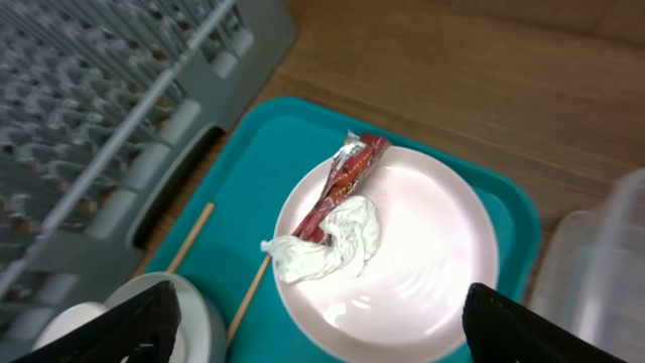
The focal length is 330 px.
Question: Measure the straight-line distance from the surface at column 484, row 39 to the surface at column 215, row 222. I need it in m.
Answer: roughly 0.356 m

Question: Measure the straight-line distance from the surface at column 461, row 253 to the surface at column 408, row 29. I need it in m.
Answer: roughly 0.267 m

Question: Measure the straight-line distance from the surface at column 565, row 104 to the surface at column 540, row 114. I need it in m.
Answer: roughly 0.026 m

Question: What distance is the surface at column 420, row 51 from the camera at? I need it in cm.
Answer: It's roughly 37.3 cm from the lens.

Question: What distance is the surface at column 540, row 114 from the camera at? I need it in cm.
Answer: Around 32.1 cm.

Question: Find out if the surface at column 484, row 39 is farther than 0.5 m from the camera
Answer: No

